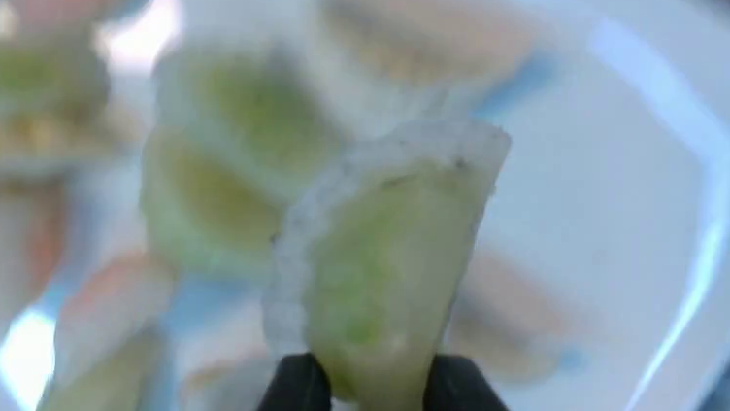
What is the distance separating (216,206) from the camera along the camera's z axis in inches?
9.25

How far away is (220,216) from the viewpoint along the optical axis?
235 millimetres

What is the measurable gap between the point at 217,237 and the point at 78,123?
5.2 cm

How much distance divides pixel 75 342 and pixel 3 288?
28 millimetres

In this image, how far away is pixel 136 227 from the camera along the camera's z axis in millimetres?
253

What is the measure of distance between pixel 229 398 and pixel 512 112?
114 mm

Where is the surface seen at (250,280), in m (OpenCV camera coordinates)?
(-0.032, 0.021, 0.242)

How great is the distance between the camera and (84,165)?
0.248 m

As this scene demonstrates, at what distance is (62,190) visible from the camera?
0.826 feet

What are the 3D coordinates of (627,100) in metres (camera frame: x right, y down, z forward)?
(0.067, -0.027, 0.226)

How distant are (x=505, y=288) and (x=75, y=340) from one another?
0.125 meters

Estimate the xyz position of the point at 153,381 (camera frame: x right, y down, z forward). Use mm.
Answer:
(-62, 52, 258)

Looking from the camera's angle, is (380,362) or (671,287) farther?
(671,287)

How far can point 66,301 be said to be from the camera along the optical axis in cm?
25.8

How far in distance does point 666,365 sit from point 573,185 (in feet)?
0.184

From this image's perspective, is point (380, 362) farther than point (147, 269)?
No

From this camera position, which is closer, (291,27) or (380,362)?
(380,362)

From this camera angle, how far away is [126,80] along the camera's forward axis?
239 mm

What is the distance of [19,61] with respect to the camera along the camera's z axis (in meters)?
0.239

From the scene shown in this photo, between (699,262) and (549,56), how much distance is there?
0.214 feet

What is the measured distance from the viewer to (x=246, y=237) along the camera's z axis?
0.236m
